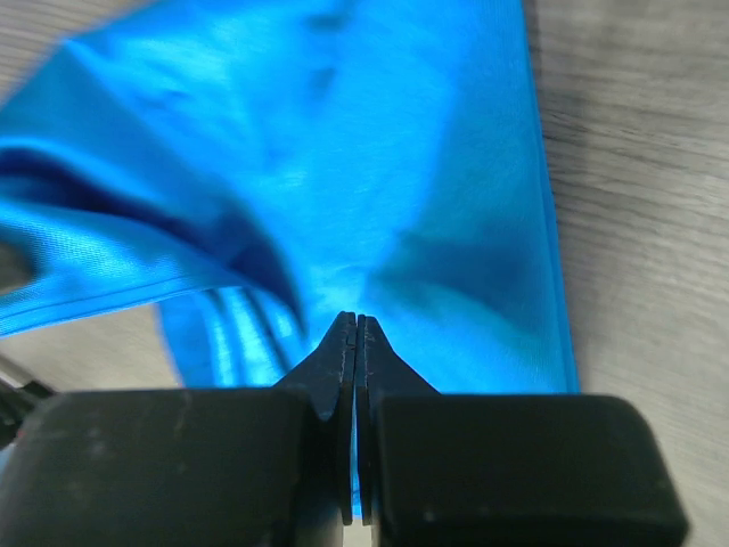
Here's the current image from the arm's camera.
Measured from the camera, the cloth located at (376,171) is 134 mm away.
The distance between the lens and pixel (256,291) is 174 mm.
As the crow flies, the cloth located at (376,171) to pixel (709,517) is 151 mm.
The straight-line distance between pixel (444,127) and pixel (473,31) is 24 mm.
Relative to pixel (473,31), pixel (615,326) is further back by 21 mm.
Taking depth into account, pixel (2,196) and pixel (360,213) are 117 mm apart.
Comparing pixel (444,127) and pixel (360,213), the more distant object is pixel (360,213).
